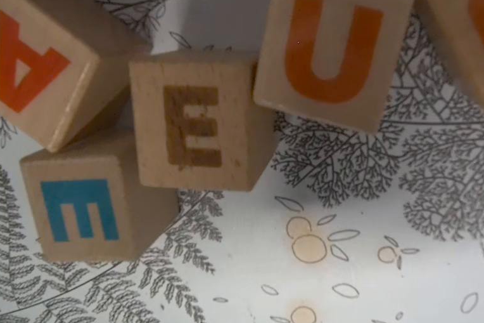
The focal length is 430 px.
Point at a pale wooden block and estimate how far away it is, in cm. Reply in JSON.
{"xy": [337, 17], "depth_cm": 9.1}
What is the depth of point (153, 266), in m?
0.15
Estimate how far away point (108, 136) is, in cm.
12.3
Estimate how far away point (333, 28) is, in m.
0.09
